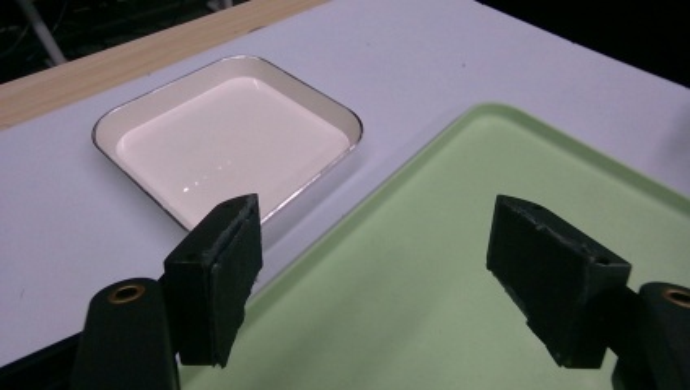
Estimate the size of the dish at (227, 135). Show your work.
Physical size ≈ 14.9 cm
Opposite edges: (151, 195), (295, 78)
Size in pixels = √((295 − 151)² + (195 − 78)²) = 186 px
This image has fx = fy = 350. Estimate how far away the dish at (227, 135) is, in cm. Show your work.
Distance = focal length × physical size / size in pixels = 350 × 14.9 / 186 = 28.0 cm
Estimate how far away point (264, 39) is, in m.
0.368
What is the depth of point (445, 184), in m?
0.258
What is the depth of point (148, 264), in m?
0.205
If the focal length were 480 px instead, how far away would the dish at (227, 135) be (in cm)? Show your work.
Distance = focal length × physical size / size in pixels = 480 × 14.9 / 186 = 38.5 cm
